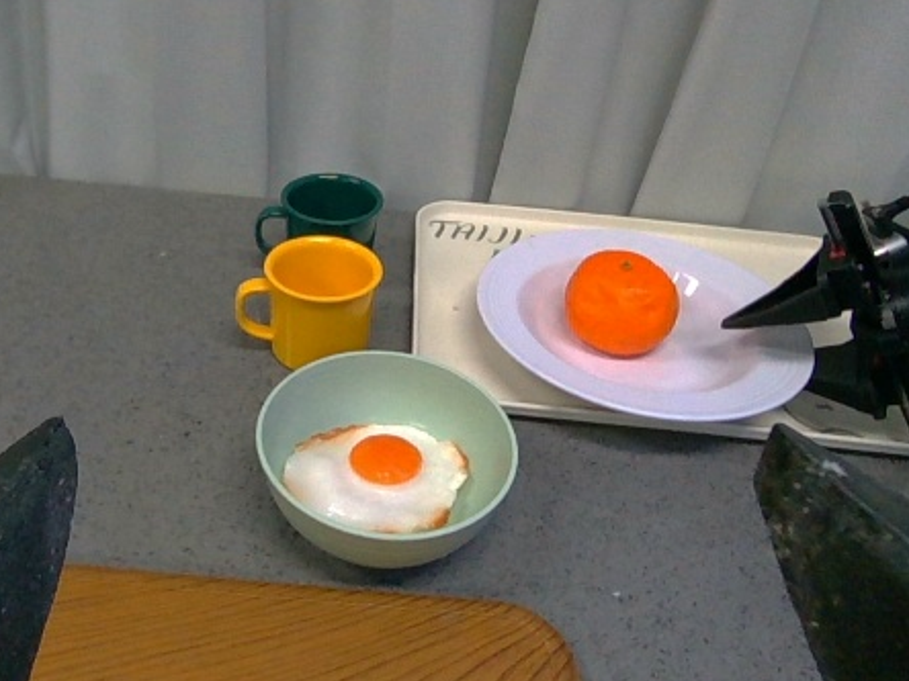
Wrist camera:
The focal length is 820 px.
Input: If this photo were rotated a quarter turn anticlockwise, which part would the orange @ [619, 299] end up in, top or bottom?
Output: top
Input: Compared with the spot now at the image centre, does the plate @ [711, 371] slip out of the picture later or earlier when the camera turns right?
Output: later
Input: Sliding the plate @ [711, 371] straight sideways out of the frame, which way is the longer trip, left or right?
Output: left
